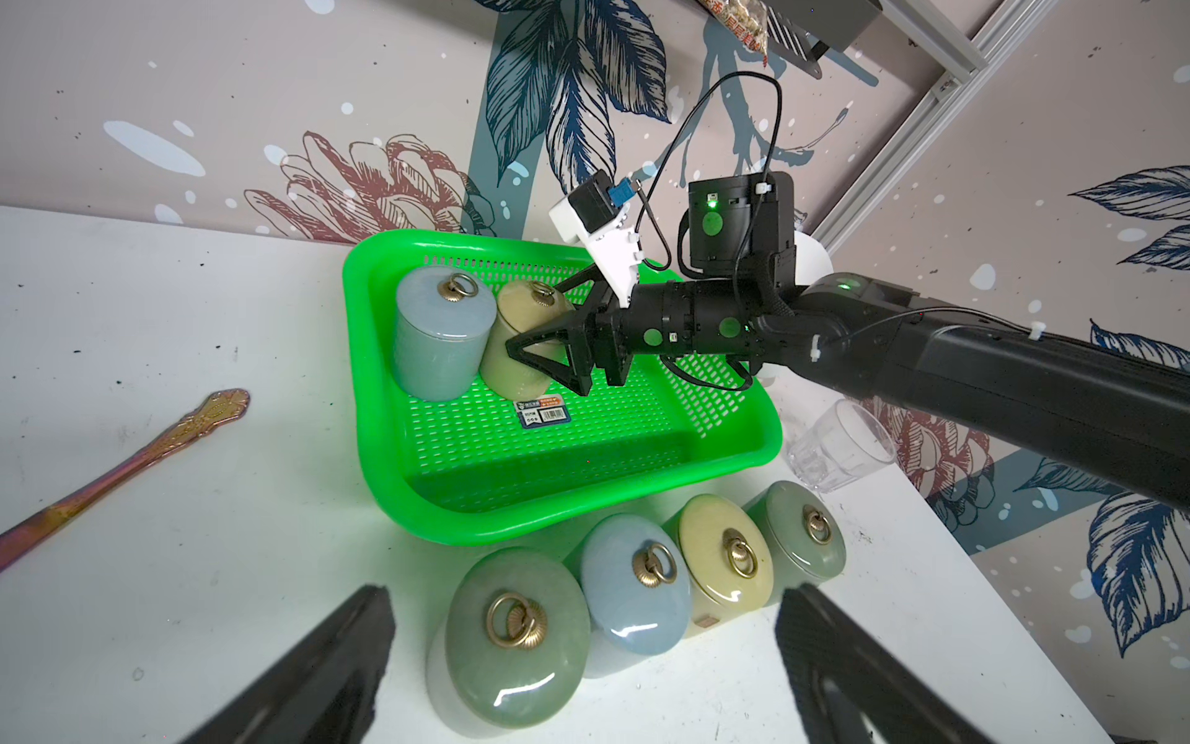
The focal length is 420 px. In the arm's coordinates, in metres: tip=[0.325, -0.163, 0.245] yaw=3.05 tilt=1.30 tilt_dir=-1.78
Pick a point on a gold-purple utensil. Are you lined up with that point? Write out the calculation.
Gold-purple utensil: pixel (225, 404)
Going straight down, the gripper lands at: (431, 740)
Error right in the picture: about -0.199 m
Error up in the picture: about 0.172 m
Picture right, in the arm's axes = (cos(yaw), sin(yaw)) = (cos(3.05), sin(3.05)) = (-0.996, 0.091)
Picture up, in the arm's axes = (-sin(yaw), cos(yaw)) = (-0.091, -0.996)
Move = error right * picture right + error up * picture up = -0.199 * (-0.996, 0.091) + 0.172 * (-0.091, -0.996) = (0.183, -0.189) m
New position = tip + move = (0.325, -0.163) + (0.183, -0.189) = (0.508, -0.352) m
Distance to move = sqrt(0.183^2 + (-0.189)^2) = 0.263 m
Lined up (within 0.02 m)? 0.263 >= 0.02, so no
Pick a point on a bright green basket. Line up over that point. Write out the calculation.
Bright green basket: pixel (473, 478)
Going straight down, the gripper lands at: (431, 740)
Error right in the picture: about -0.010 m (as if seen from straight overhead; perspective puts the point's pixel right of the landing spot)
Error up in the picture: about 0.159 m
Picture right, in the arm's axes = (cos(yaw), sin(yaw)) = (cos(3.05), sin(3.05)) = (-0.996, 0.091)
Picture up, in the arm's axes = (-sin(yaw), cos(yaw)) = (-0.091, -0.996)
Move = error right * picture right + error up * picture up = -0.010 * (-0.996, 0.091) + 0.159 * (-0.091, -0.996) = (-0.005, -0.159) m
New position = tip + move = (0.325, -0.163) + (-0.005, -0.159) = (0.320, -0.322) m
Distance to move = sqrt((-0.005)^2 + (-0.159)^2) = 0.159 m
Lined up before the move (within 0.02 m)? 0.159 >= 0.02, so no
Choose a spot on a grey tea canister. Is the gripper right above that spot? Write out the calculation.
Grey tea canister: pixel (444, 301)
Going straight down, the gripper lands at: (431, 740)
Error right in the picture: about -0.070 m (as if seen from straight overhead; perspective puts the point's pixel right of the landing spot)
Error up in the picture: about 0.241 m
Picture right, in the arm's axes = (cos(yaw), sin(yaw)) = (cos(3.05), sin(3.05)) = (-0.996, 0.091)
Picture up, in the arm's axes = (-sin(yaw), cos(yaw)) = (-0.091, -0.996)
Move = error right * picture right + error up * picture up = -0.070 * (-0.996, 0.091) + 0.241 * (-0.091, -0.996) = (0.048, -0.246) m
New position = tip + move = (0.325, -0.163) + (0.048, -0.246) = (0.373, -0.409) m
Distance to move = sqrt(0.048^2 + (-0.246)^2) = 0.251 m
Lined up (within 0.02 m)? 0.251 >= 0.02, so no
